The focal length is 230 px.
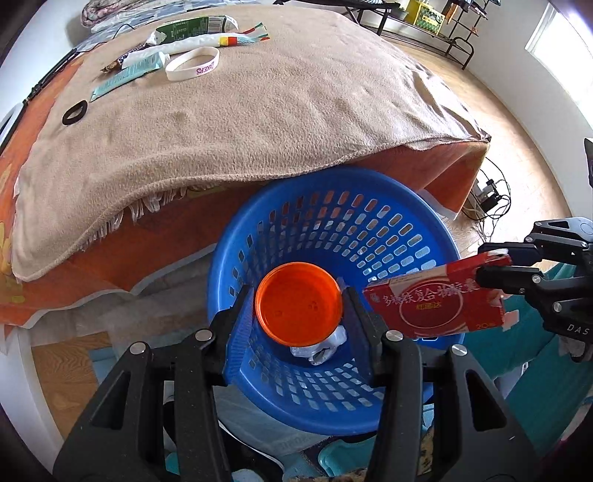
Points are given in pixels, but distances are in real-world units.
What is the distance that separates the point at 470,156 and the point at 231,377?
0.415 meters

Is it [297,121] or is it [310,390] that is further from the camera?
[310,390]

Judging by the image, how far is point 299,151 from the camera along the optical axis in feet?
0.483

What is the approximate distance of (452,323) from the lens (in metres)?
0.134

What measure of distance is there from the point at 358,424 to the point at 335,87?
11.48 inches

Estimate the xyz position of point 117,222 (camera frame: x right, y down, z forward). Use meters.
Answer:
(-0.111, -0.007, 0.109)

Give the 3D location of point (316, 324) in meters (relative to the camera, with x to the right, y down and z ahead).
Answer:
(0.009, 0.042, 0.101)

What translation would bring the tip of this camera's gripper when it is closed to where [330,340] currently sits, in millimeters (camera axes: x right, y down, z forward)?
(51, 130, 193)

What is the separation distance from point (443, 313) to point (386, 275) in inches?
6.56

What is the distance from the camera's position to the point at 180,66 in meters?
0.171

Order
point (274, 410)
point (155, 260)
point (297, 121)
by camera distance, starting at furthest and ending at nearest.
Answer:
point (155, 260) → point (297, 121) → point (274, 410)

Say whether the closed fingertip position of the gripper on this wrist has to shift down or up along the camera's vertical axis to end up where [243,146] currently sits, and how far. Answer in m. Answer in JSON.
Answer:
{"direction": "up", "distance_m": 0.090}

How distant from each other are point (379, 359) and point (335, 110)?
179 millimetres

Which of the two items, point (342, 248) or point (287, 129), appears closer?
point (287, 129)

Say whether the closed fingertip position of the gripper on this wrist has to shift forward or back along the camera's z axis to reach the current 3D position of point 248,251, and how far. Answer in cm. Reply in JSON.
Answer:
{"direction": "forward", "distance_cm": 8.8}

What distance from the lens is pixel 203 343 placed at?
69 millimetres

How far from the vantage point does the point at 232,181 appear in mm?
130

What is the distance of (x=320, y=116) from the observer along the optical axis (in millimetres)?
164

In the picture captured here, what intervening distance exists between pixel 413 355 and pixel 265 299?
0.070 m

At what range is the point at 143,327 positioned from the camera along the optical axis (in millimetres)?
320

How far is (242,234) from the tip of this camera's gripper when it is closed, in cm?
7.6

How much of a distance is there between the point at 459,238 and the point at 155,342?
2.457 feet

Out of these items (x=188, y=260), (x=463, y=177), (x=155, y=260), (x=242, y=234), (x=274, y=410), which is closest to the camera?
(x=274, y=410)

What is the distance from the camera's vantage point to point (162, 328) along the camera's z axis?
33.1cm

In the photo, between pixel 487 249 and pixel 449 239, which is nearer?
pixel 487 249

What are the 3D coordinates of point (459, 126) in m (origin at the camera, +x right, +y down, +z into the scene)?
(0.221, -0.145, 0.227)

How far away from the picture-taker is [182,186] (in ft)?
0.381
